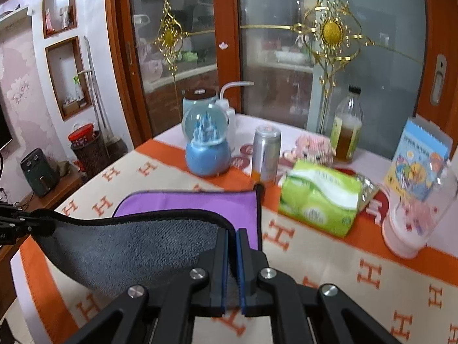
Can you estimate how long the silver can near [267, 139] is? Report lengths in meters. 0.116 meters
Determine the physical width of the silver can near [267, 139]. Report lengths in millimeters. 51 millimeters
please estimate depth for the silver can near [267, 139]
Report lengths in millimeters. 348 millimeters
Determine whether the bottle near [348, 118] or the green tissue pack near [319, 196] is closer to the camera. The green tissue pack
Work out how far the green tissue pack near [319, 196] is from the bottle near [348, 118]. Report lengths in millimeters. 237 millimeters
